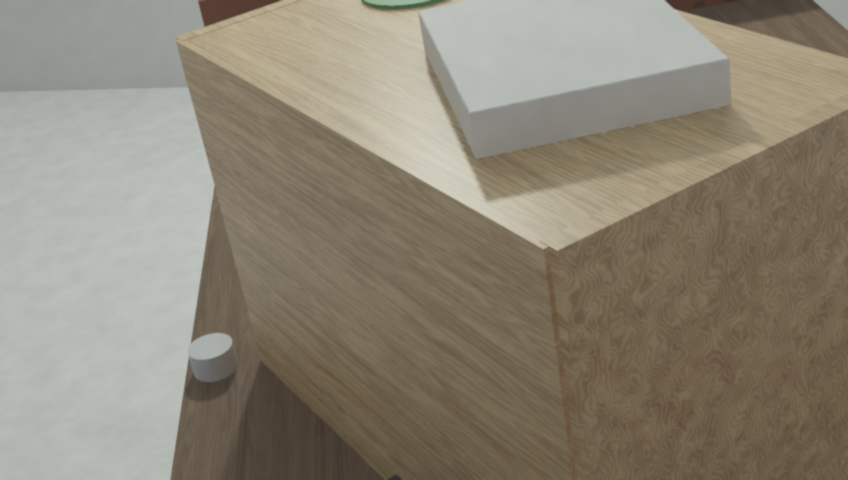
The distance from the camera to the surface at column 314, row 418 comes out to 1108 millimeters.
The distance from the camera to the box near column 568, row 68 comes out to 773 millimeters.
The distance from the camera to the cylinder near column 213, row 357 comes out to 1172 millimeters.
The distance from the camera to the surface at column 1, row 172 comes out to 3541 millimeters.
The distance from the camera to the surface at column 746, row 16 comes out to 1783 millimeters.
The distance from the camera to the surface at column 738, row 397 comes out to 772 millimeters.
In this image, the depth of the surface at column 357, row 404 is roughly 1005 millimeters.
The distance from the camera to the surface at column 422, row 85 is 870 millimeters.
